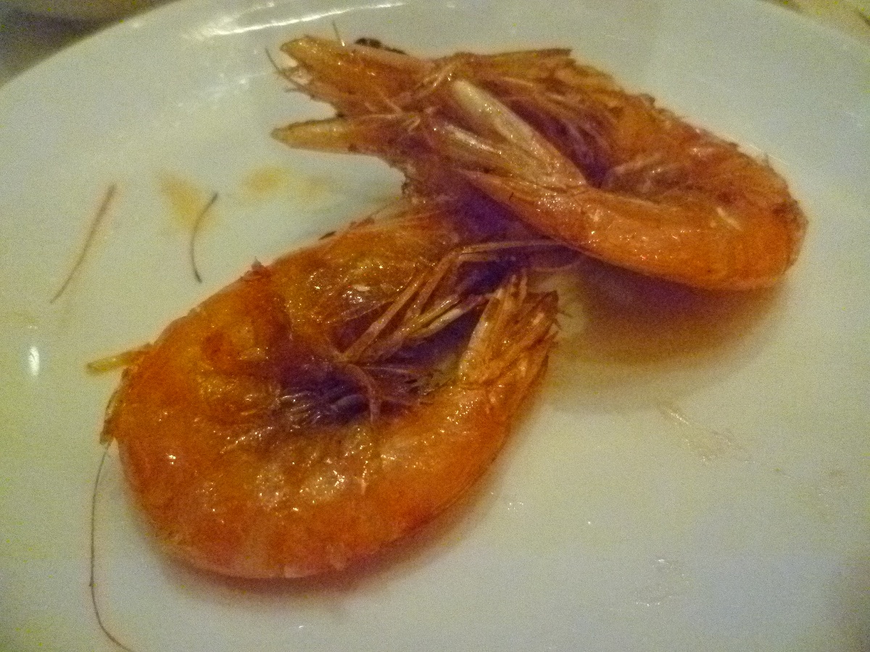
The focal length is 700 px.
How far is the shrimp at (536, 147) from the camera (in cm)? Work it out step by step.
Edges: (282, 44), (804, 237)
True size ≈ 13.7 cm
Size in pixels = √((804 − 282)² + (237 − 44)²) = 557 px
Distance = focal length × true size ÷ size in pixels = 700 × 13.7 ÷ 557 = 17.2 cm
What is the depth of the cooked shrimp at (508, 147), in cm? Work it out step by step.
Edges: (284, 44), (802, 237)
True size ≈ 13.6 cm
Size in pixels = √((802 − 284)² + (237 − 44)²) = 553 px
Distance = focal length × true size ÷ size in pixels = 700 × 13.6 ÷ 553 = 17.2 cm
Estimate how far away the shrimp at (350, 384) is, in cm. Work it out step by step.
Edges: (127, 475), (551, 246)
True size ≈ 10.0 cm
Size in pixels = √((551 − 127)² + (475 − 246)²) = 482 px
Distance = focal length × true size ÷ size in pixels = 700 × 10.0 ÷ 482 = 14.5 cm
